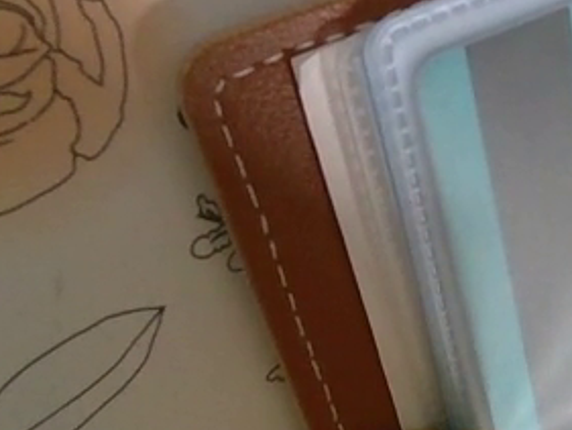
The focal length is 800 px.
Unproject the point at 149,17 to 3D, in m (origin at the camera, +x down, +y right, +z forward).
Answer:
(-0.017, -0.011, 0.070)

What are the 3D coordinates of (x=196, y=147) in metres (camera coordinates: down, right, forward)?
(-0.006, -0.008, 0.075)

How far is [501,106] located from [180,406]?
44 millimetres

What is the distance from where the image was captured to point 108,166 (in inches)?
2.87

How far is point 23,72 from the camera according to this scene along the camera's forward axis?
0.068m

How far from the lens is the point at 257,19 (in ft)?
0.241

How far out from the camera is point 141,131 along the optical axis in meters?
0.073

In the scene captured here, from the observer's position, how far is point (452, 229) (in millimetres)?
79

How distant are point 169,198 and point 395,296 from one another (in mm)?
25

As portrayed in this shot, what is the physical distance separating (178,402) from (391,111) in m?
0.036

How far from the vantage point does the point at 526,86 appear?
0.077 meters

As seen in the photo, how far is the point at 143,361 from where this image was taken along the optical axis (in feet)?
0.261

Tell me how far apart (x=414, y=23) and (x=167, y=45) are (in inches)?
0.86

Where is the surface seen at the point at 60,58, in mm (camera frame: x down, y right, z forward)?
(-13, -18, 69)

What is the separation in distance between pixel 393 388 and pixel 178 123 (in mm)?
36

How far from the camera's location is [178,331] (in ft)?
0.262

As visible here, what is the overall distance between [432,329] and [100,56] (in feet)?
0.139

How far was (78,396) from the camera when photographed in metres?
0.078
